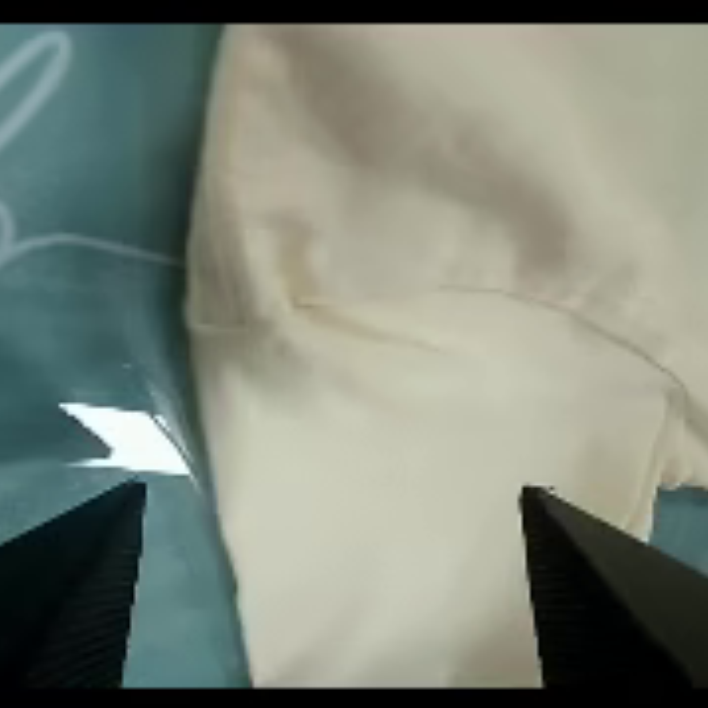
distance camera to the surface at x=326, y=622:
257mm
the surface at x=690, y=100 range from camera:
228mm
the surface at x=116, y=179 depth from viewpoint:
144mm
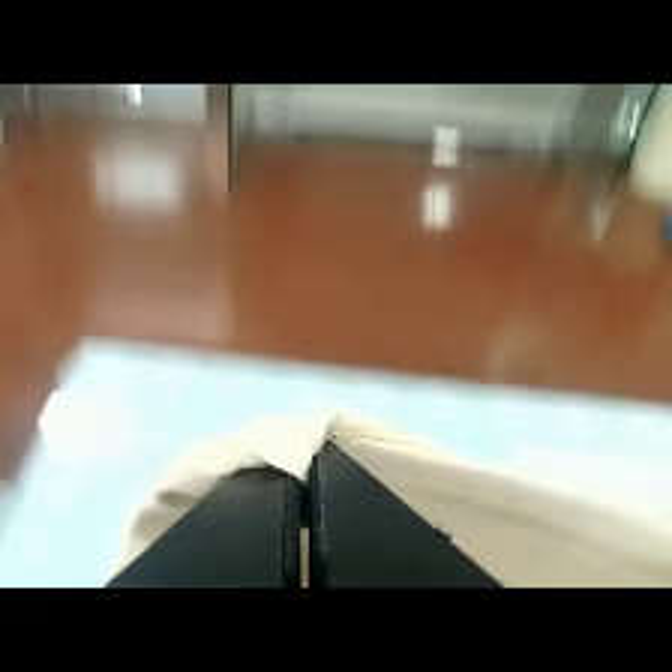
distance camera to the surface at x=109, y=172:
1005mm
the surface at x=112, y=172 range from camera:
1006mm
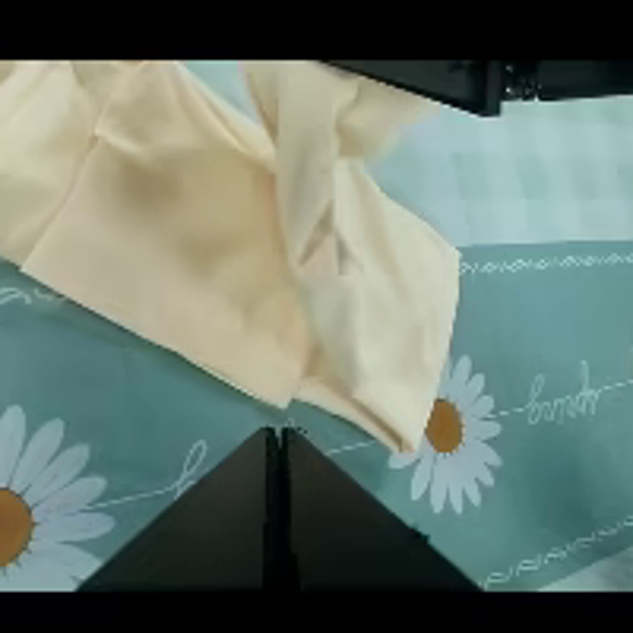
distance camera to the surface at x=20, y=102:
409mm
the surface at x=416, y=150 range from camera:
591mm
